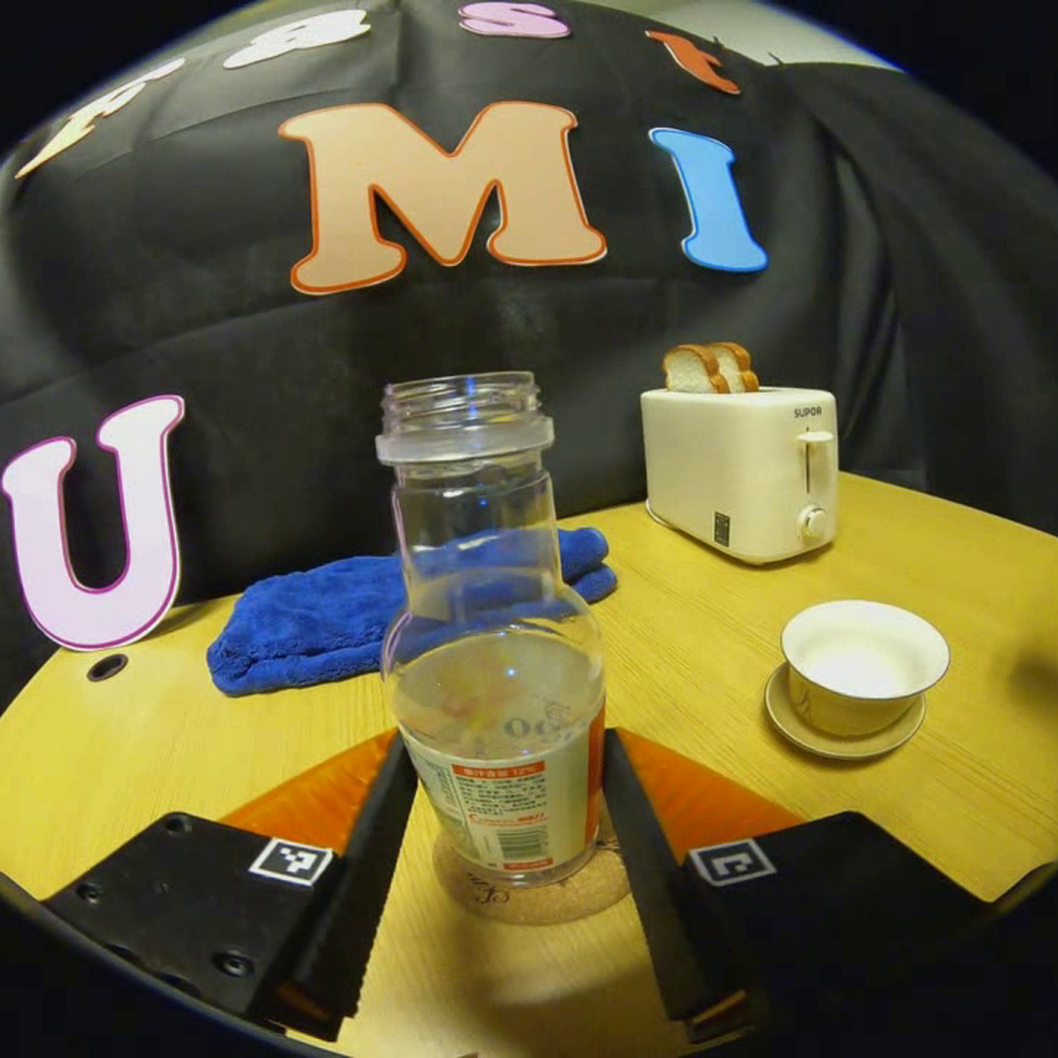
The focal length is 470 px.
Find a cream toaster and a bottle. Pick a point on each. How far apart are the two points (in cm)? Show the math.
Cream toaster: at (738, 445), depth ≈ 34.3 cm
Bottle: at (490, 644), depth ≈ 10.1 cm
Offset in the image plane ≈ 21.6 cm
Depth offset = 34.3 − 10.1 = 24.2 cm
Total distance = √(offset in the image plane² + depth offset²) = √(21.6² + 24.2²) = 32.4 cm
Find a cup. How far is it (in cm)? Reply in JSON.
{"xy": [869, 656], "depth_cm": 18.5}
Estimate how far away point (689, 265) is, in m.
0.484
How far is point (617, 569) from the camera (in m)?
0.410
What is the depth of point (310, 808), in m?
0.087
